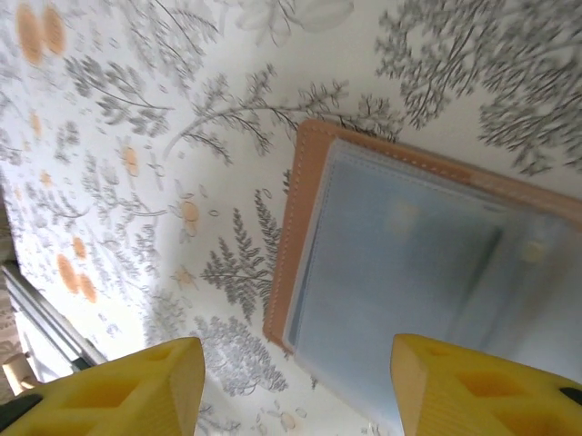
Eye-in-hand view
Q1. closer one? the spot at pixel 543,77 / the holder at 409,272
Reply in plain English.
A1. Weighing the spot at pixel 543,77 against the holder at 409,272 for camera distance, the nearer is the spot at pixel 543,77.

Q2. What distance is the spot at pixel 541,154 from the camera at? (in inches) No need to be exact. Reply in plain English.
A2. Seen from the camera, the spot at pixel 541,154 lies at a depth of 4 inches.

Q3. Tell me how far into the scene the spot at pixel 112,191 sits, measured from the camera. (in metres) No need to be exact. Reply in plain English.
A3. The estimated depth of the spot at pixel 112,191 from the camera is 0.24 metres.

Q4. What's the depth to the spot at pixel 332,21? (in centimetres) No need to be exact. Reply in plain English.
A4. From the lens, the spot at pixel 332,21 is about 12 centimetres away.

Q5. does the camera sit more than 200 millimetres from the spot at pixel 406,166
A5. no

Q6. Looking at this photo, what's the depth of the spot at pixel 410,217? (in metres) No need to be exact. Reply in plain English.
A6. The spot at pixel 410,217 has a depth from the camera of 0.12 metres.

